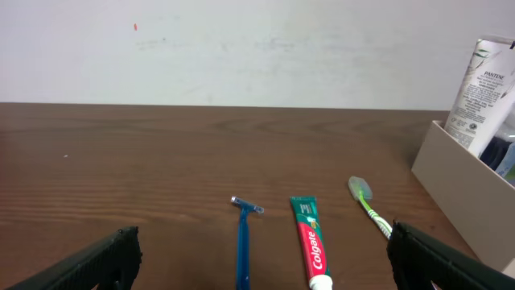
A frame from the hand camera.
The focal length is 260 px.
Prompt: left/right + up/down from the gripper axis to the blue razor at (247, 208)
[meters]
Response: The gripper should go 0.014m left and 0.149m down.

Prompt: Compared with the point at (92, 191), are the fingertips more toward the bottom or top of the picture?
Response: The fingertips are closer to the bottom edge than the point at (92, 191).

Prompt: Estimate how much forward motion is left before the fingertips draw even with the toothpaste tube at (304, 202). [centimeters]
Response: It's 20.3cm.

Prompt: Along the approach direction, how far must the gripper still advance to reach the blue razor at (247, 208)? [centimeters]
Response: Still 19.7cm.

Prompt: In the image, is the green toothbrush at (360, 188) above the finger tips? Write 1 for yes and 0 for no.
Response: 1.

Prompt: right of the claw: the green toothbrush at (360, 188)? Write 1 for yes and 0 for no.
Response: 1

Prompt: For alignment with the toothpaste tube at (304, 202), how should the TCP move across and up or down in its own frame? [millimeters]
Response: It's 60mm right and 144mm down.

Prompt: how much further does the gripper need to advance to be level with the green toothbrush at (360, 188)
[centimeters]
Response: About 23.2cm.

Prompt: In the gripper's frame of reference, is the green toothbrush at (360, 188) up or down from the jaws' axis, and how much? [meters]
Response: It's 0.144m down in the gripper's frame.

